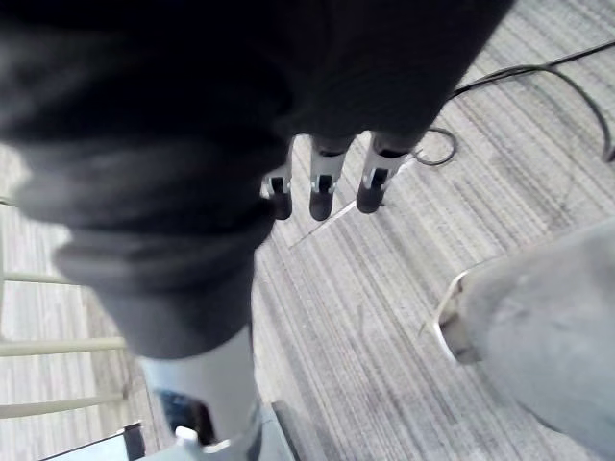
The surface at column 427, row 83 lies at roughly 2.6 in from the camera.
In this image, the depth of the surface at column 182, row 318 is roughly 2.3 in.
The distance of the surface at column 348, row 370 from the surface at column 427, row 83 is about 20.3 in.
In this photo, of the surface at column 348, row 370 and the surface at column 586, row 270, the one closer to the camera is the surface at column 586, row 270.
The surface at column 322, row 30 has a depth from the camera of 1.8 in.
